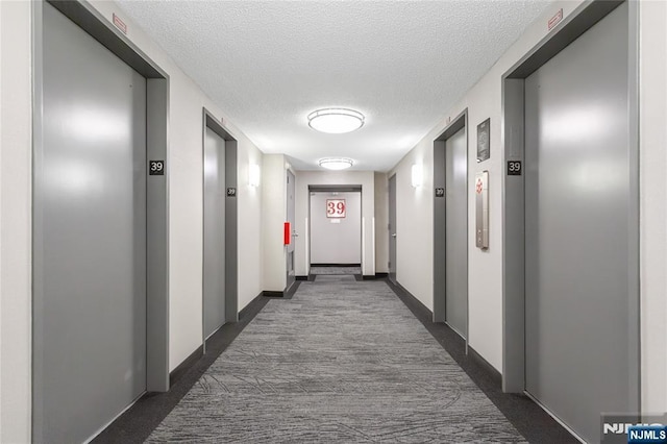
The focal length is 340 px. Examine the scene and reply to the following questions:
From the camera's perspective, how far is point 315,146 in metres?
5.72

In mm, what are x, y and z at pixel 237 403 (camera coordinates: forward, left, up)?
(2465, 689, -1300)

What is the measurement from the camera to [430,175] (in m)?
4.72

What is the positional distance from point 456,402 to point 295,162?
559 cm

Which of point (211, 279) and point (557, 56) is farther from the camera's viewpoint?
point (211, 279)

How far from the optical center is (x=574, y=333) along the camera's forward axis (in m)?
2.08

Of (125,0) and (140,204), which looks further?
(140,204)

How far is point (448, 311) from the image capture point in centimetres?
448

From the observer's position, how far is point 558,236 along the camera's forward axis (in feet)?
7.32

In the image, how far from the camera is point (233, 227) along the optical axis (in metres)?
4.48

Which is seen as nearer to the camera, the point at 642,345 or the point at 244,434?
the point at 642,345

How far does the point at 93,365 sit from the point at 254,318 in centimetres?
288

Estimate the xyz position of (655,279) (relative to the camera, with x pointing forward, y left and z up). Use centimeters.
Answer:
(144, -135, -24)

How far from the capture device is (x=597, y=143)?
6.16ft

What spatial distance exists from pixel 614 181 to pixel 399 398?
1.94 meters

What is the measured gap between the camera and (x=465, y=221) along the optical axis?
3865mm

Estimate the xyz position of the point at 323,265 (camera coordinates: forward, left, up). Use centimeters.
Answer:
(1158, 33, -145)

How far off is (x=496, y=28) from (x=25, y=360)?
3.22 metres

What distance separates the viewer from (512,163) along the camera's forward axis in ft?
8.55

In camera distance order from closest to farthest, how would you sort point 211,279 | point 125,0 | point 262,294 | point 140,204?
point 125,0, point 140,204, point 211,279, point 262,294

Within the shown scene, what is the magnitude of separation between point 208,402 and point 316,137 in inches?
147

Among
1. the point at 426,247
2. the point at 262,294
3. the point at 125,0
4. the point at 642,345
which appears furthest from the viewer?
the point at 262,294

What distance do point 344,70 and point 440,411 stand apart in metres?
2.72
